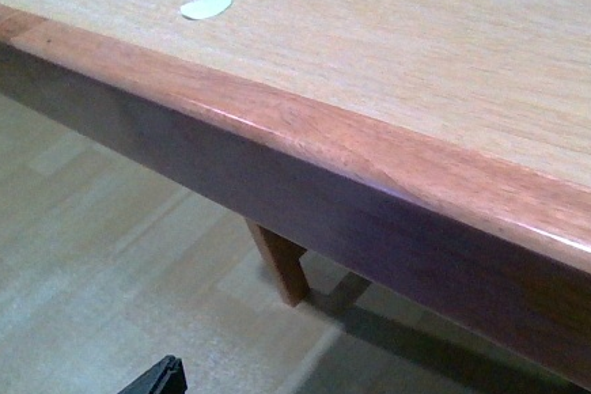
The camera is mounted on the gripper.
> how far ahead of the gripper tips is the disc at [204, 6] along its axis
The disc at [204, 6] is 20.3 centimeters ahead.
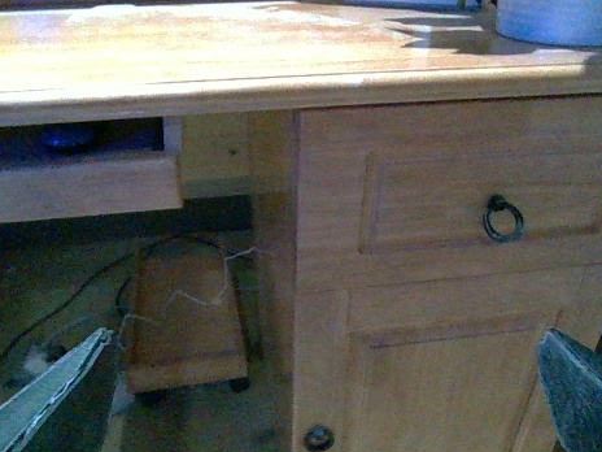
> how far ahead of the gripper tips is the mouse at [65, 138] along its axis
The mouse at [65, 138] is 32.9 centimeters ahead.
